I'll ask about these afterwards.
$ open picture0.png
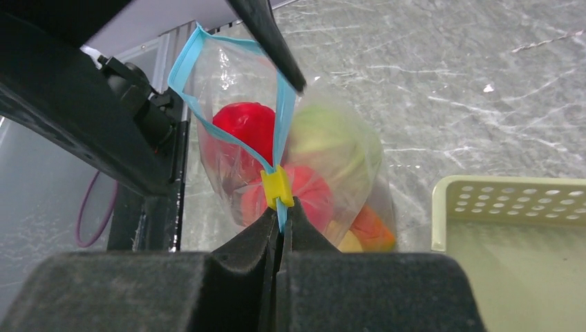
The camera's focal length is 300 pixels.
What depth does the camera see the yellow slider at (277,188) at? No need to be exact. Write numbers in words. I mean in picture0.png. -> Eleven centimetres
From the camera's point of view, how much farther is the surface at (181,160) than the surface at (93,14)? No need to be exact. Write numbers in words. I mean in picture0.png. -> Thirty-six centimetres
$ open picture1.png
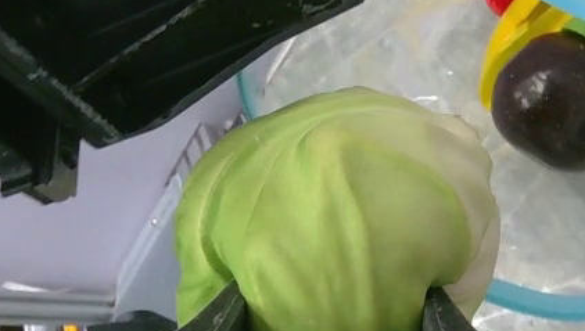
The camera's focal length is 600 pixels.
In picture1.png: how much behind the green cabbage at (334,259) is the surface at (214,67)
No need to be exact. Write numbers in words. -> Six centimetres
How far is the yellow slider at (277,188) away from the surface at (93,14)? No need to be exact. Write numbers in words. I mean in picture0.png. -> Ten centimetres
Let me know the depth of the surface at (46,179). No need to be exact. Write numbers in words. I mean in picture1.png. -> Sixteen centimetres
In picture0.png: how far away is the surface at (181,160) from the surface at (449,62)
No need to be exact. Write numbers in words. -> Forty-two centimetres
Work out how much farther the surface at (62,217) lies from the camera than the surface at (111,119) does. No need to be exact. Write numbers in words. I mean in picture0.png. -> Forty centimetres
